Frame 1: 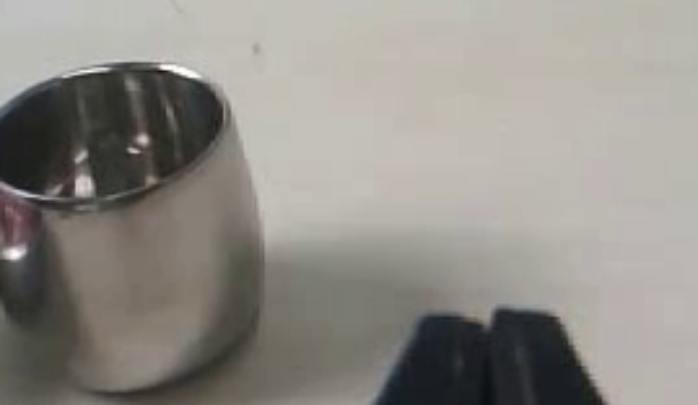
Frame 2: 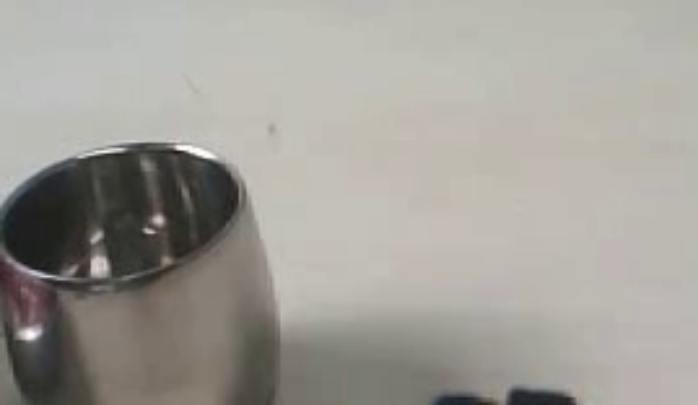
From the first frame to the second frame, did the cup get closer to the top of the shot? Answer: No.
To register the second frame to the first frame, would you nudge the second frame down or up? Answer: Up.
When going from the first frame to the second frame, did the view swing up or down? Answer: Up.
